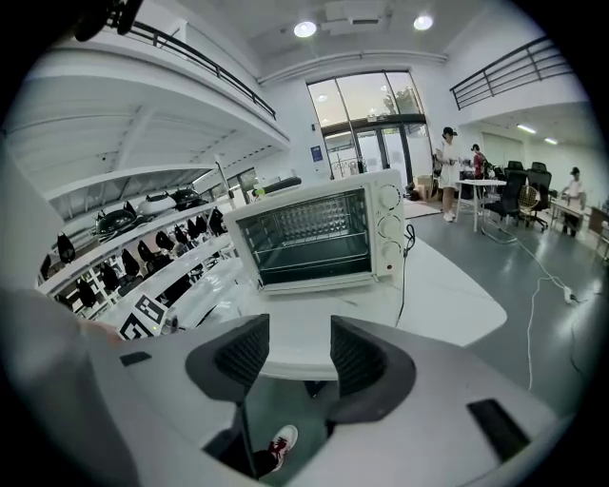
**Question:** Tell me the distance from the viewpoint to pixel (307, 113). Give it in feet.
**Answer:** Approx. 10.9 feet.

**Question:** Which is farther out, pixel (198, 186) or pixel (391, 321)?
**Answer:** Pixel (198, 186).

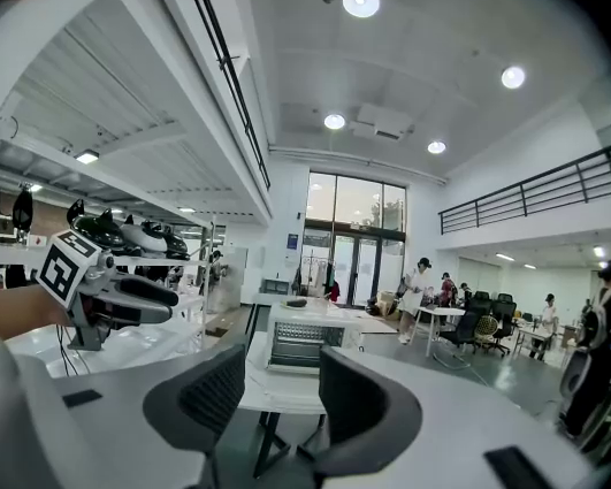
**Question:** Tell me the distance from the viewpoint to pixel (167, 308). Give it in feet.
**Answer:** Approx. 0.6 feet.

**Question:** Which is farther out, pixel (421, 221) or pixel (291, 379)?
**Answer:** Pixel (421, 221).

